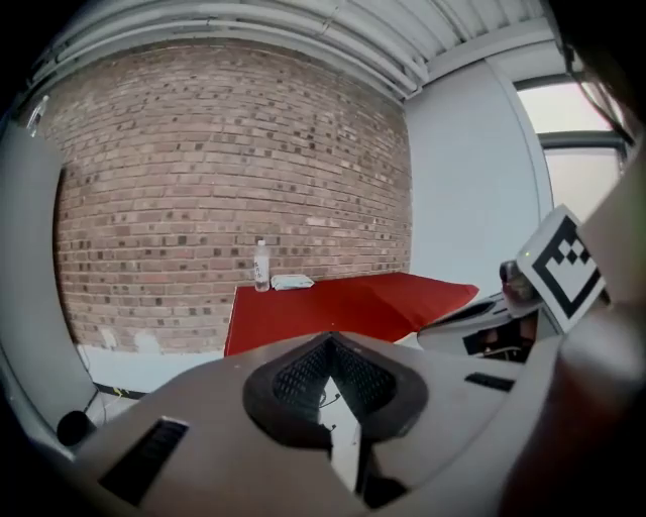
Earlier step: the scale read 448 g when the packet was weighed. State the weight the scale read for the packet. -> The scale read 448 g.
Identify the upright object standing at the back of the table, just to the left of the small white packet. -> It is a clear plastic bottle with a white cap.
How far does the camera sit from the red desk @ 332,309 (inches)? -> 19.5 inches
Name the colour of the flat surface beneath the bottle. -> The surface is red.
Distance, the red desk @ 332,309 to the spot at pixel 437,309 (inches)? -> 15.2 inches
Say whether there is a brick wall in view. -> Yes, there is a brick wall in view.
